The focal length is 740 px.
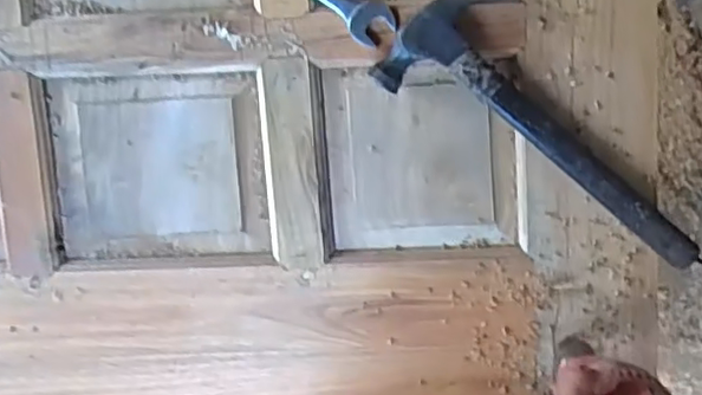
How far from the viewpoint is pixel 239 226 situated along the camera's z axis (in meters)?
0.624

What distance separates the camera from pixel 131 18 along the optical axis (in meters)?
0.595

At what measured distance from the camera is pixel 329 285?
61.9cm

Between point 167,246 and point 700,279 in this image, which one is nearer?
point 167,246

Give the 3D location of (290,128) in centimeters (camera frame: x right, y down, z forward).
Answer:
(-4.8, -5.6, 59.4)

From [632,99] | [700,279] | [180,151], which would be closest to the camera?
[632,99]

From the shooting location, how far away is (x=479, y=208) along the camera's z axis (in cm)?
59.5

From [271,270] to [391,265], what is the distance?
100 millimetres

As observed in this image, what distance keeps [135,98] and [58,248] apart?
0.479ft

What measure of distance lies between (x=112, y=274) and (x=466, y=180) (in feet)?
1.010

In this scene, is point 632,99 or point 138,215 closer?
point 632,99

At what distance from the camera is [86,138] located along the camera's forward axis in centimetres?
62.5

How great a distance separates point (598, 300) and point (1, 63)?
520 millimetres

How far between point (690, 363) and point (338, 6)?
2.836ft

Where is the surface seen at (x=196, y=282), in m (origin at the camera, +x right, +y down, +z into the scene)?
(-0.127, 0.070, 0.629)

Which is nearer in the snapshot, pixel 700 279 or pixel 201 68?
pixel 201 68

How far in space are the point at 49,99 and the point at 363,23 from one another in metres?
0.271

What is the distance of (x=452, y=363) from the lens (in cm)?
61.8

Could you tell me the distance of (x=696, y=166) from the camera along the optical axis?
1.081 metres

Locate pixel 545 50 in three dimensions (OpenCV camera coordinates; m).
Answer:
(0.152, -0.115, 0.561)

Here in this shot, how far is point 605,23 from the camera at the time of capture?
0.550 metres

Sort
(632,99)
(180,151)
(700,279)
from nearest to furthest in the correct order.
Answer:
(632,99), (180,151), (700,279)

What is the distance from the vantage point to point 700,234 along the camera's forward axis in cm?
109.7
